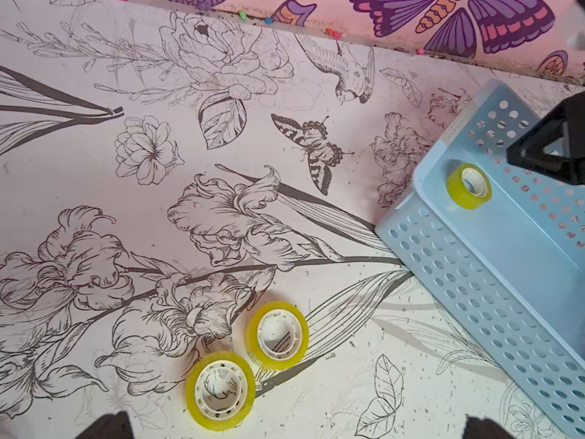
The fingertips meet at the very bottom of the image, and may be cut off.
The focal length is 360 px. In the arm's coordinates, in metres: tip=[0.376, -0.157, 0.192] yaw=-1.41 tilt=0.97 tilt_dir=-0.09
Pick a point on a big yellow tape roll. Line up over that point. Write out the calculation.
Big yellow tape roll: at (222, 381)
Spot straight below the gripper: (216, 429)
Error right in the picture: about 0.005 m
Error up in the picture: about 0.029 m
Picture right, in the arm's axes = (cos(yaw), sin(yaw)) = (cos(-1.41), sin(-1.41)) = (0.160, -0.987)
Picture up, in the arm's axes = (-sin(yaw), cos(yaw)) = (0.987, 0.160)
Move = error right * picture right + error up * picture up = 0.005 * (0.160, -0.987) + 0.029 * (0.987, 0.160) = (0.029, 0.000) m
Target = tip + move = (0.376, -0.157) + (0.029, 0.000) = (0.405, -0.157) m
Length of the move = sqrt(0.029^2 + 0.000^2) = 0.029 m
Lined up to begin with (within 0.02 m)? 0.029 >= 0.02, so no
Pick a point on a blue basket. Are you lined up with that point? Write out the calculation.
Blue basket: at (549, 271)
Spot straight below the gripper: (216, 429)
Error right in the picture: about 0.377 m
Error up in the picture: about 0.152 m
Picture right, in the arm's axes = (cos(yaw), sin(yaw)) = (cos(-1.41), sin(-1.41)) = (0.160, -0.987)
Picture up, in the arm's axes = (-sin(yaw), cos(yaw)) = (0.987, 0.160)
Move = error right * picture right + error up * picture up = 0.377 * (0.160, -0.987) + 0.152 * (0.987, 0.160) = (0.210, -0.348) m
Target = tip + move = (0.376, -0.157) + (0.210, -0.348) = (0.586, -0.505) m
Length of the move = sqrt(0.210^2 + (-0.348)^2) = 0.406 m
Lined up (within 0.02 m)? 0.406 >= 0.02, so no
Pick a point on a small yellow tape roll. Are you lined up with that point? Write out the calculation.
Small yellow tape roll: at (469, 185)
Spot straight below the gripper: (216, 429)
Error right in the picture: about 0.270 m
Error up in the picture: about 0.236 m
Picture right, in the arm's axes = (cos(yaw), sin(yaw)) = (cos(-1.41), sin(-1.41)) = (0.160, -0.987)
Picture up, in the arm's axes = (-sin(yaw), cos(yaw)) = (0.987, 0.160)
Move = error right * picture right + error up * picture up = 0.270 * (0.160, -0.987) + 0.236 * (0.987, 0.160) = (0.276, -0.229) m
Target = tip + move = (0.376, -0.157) + (0.276, -0.229) = (0.652, -0.386) m
Length of the move = sqrt(0.276^2 + (-0.229)^2) = 0.359 m
Lined up (within 0.02 m)? 0.359 >= 0.02, so no
